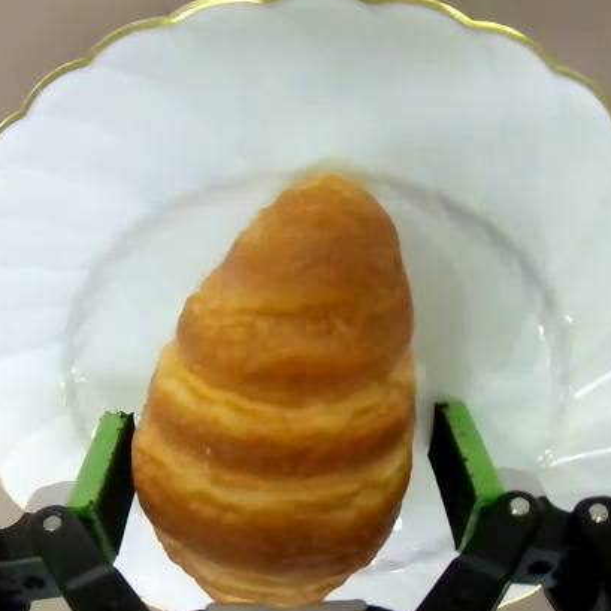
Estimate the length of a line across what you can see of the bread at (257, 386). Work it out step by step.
Physical size ≈ 5.7 cm
Endpoints: (153, 379), (414, 398)
Size in pixels = √((414 − 153)² + (398 − 379)²) = 262 px
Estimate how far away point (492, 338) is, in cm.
12.5
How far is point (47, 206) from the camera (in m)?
0.121
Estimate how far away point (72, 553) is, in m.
0.086
